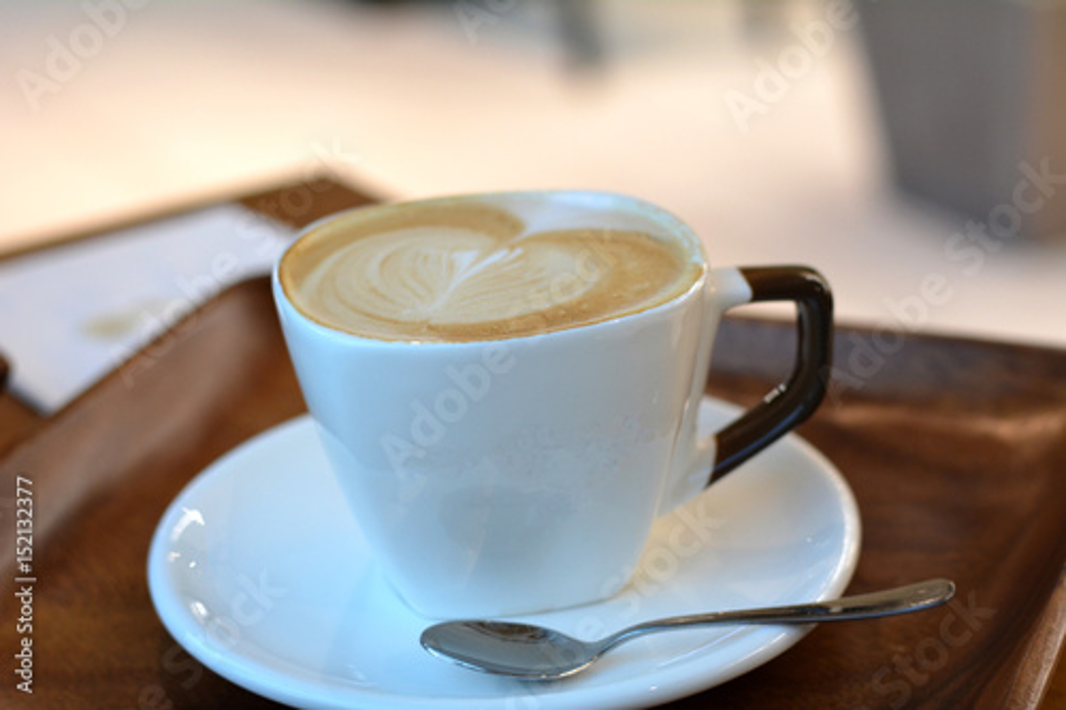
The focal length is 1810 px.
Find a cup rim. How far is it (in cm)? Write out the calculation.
Location: (583, 195)
Endpoints: (271, 280), (702, 246)
Span in pixels = √((702 - 271)² + (280 - 246)²) = 432 px
Actual span ≈ 9.0 cm
Depth = focal length × actual span / span in pixels = 1810 × 9.0 / 432 = 37.7 cm
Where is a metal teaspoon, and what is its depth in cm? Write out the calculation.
Location: (576, 653)
Endpoints: (427, 649), (951, 593)
Span in pixels = √((951 - 427)² + (649 - 593)²) = 527 px
Actual span ≈ 9.9 cm
Depth = focal length × actual span / span in pixels = 1810 × 9.9 / 527 = 34.0 cm
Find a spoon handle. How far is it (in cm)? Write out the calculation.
Location: (806, 610)
Endpoints: (606, 640), (951, 593)
Span in pixels = √((951 - 606)² + (640 - 593)²) = 348 px
Actual span ≈ 6.5 cm
Depth = focal length × actual span / span in pixels = 1810 × 6.5 / 348 = 33.8 cm
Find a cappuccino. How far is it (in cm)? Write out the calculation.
Location: (480, 269)
Endpoints: (280, 273), (702, 265)
Span in pixels = √((702 - 280)² + (273 - 265)²) = 422 px
Actual span ≈ 8.7 cm
Depth = focal length × actual span / span in pixels = 1810 × 8.7 / 422 = 37.3 cm
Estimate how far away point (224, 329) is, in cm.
49.4
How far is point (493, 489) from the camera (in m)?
0.348
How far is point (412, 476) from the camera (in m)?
0.350
